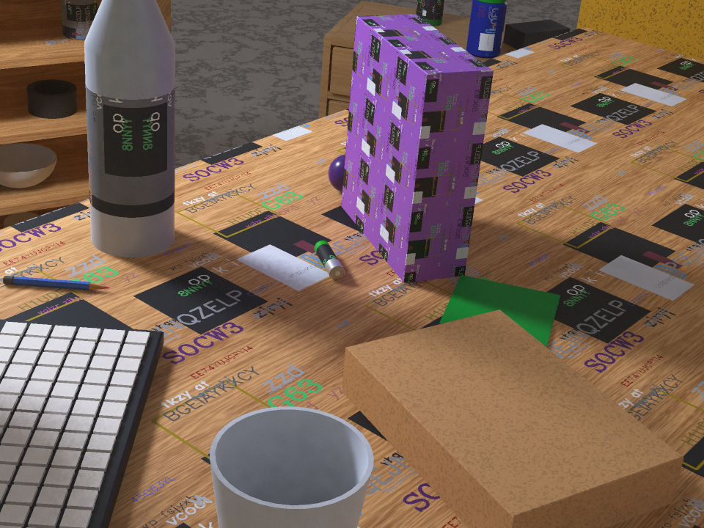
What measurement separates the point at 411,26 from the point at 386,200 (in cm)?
16.1

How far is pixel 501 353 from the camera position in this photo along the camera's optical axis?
863 mm

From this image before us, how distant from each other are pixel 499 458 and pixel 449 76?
1.124 feet

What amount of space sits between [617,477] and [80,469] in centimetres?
34.8

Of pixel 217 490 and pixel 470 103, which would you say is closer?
pixel 217 490

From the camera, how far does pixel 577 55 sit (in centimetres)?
166.6

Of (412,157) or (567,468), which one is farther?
(412,157)

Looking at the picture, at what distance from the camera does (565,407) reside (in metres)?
0.81

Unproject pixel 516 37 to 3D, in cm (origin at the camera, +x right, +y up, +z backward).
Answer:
(35.8, 49.1, -250.4)

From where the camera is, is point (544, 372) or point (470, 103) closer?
point (544, 372)

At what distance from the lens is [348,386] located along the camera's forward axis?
863 mm

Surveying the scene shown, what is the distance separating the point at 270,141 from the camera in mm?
1296

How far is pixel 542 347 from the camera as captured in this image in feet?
2.87

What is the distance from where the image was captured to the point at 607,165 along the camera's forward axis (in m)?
1.31

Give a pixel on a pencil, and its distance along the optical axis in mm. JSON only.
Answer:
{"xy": [51, 283], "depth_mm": 973}

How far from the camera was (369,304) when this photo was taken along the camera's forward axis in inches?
39.10

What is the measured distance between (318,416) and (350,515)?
70mm

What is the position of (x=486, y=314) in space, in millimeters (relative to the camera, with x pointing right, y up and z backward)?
(107, -40, -913)
